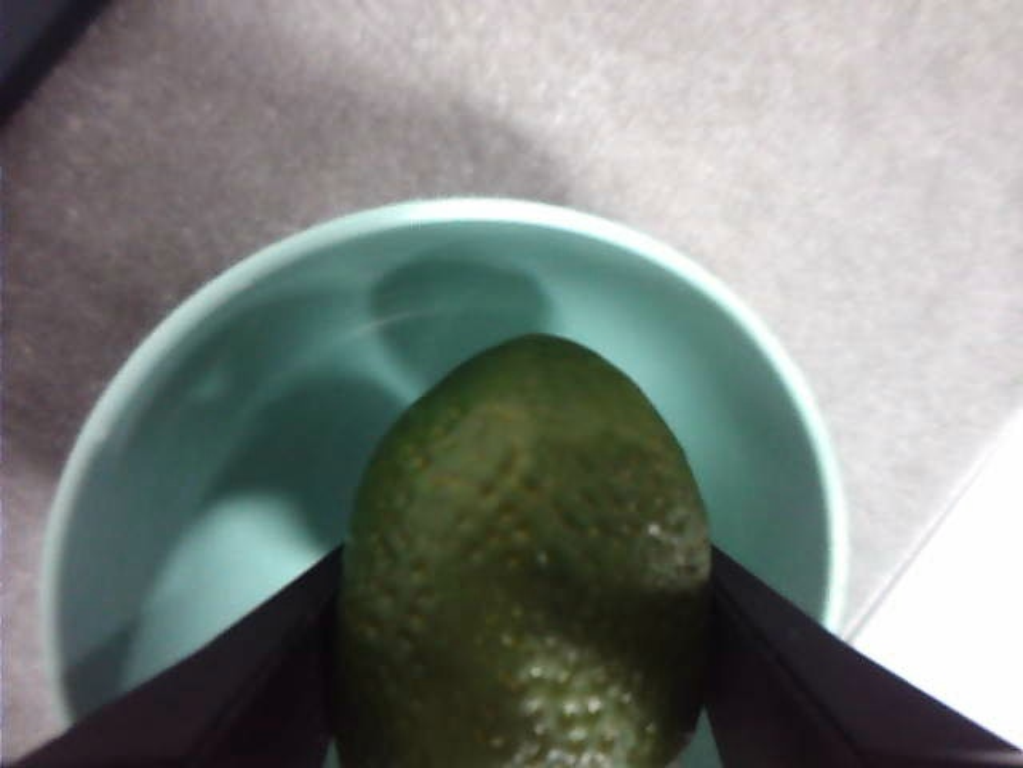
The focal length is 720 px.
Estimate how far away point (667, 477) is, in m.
0.09
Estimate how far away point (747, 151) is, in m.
0.17
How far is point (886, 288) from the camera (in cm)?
17.8
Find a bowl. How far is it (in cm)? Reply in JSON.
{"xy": [221, 452], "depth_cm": 13.3}
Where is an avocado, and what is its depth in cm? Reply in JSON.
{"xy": [523, 600], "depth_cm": 7.9}
